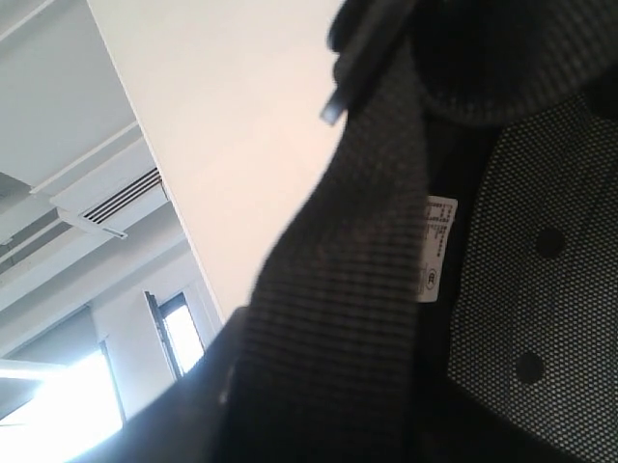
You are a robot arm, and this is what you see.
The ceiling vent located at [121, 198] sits 3.61 m from the camera.
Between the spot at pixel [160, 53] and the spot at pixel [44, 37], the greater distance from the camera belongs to the spot at pixel [44, 37].
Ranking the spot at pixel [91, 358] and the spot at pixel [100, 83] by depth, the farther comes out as the spot at pixel [91, 358].
